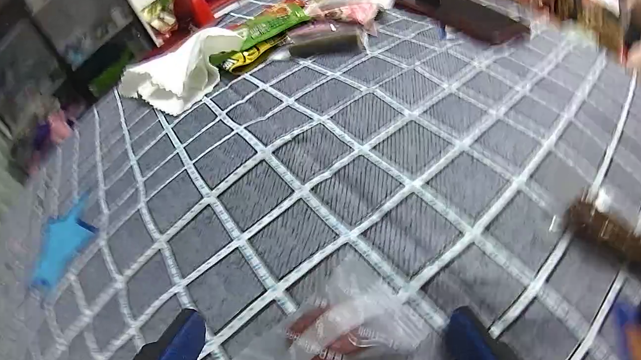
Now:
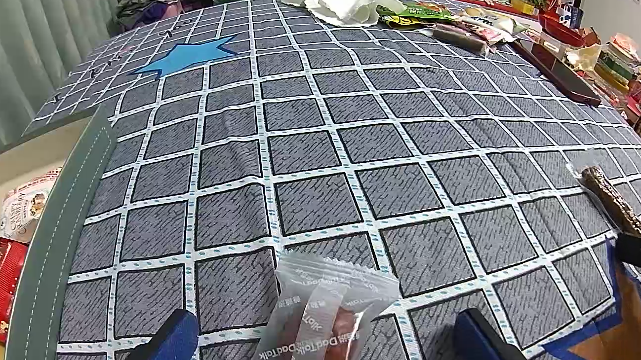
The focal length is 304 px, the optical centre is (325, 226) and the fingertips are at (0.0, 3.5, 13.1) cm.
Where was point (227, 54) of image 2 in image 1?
[87, 235]
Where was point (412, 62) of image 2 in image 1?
[272, 140]
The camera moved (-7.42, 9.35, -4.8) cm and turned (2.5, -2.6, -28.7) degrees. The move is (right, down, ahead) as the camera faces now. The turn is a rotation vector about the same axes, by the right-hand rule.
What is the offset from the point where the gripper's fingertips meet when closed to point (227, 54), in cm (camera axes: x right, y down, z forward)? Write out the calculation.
Match in image 1: (87, 235)
Lens distortion: too large to triangulate
Estimated depth ~ 25.8 cm
Right of the camera ~ -9.7 cm
Down from the camera ~ -17.2 cm
From the fingertips = (right, down, depth) - fingertips = (-9.7, -17.2, 25.8) - (0.0, 3.5, 13.1) = (-9.7, -20.7, 12.7) cm
If I closed now, would that point be between the fingertips? no
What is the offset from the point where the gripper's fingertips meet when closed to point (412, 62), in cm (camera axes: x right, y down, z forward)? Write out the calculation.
Match in image 1: (272, 140)
Lens distortion: too large to triangulate
Estimated depth ~ 23.5 cm
Right of the camera ~ 7.8 cm
Down from the camera ~ -14.7 cm
From the fingertips = (right, down, depth) - fingertips = (7.8, -14.7, 23.5) - (0.0, 3.5, 13.1) = (7.8, -18.2, 10.4) cm
If I closed now, would that point be between the fingertips? no
